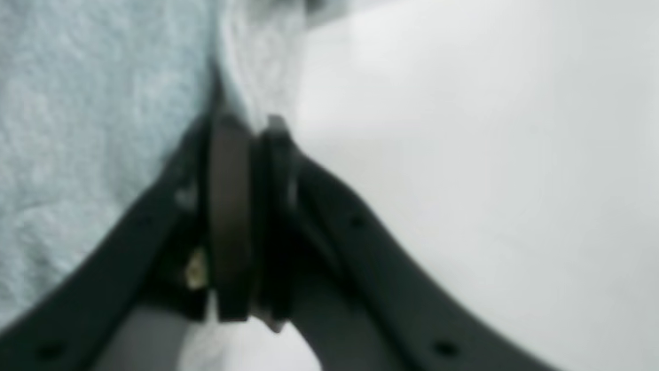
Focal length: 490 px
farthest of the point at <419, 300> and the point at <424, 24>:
point at <424, 24>
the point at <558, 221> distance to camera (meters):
0.13
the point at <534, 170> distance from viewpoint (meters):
0.13
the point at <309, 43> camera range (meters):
0.13
